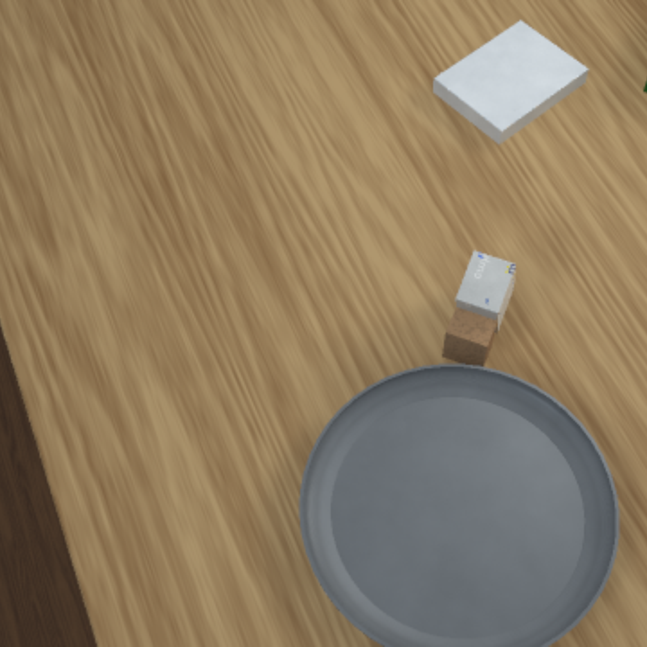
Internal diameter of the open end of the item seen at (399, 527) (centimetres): 27.0
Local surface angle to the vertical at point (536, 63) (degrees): 90
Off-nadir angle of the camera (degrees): 31
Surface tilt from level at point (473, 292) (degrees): 19
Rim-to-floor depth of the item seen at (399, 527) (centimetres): 1.6
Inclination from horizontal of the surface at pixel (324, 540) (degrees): 18
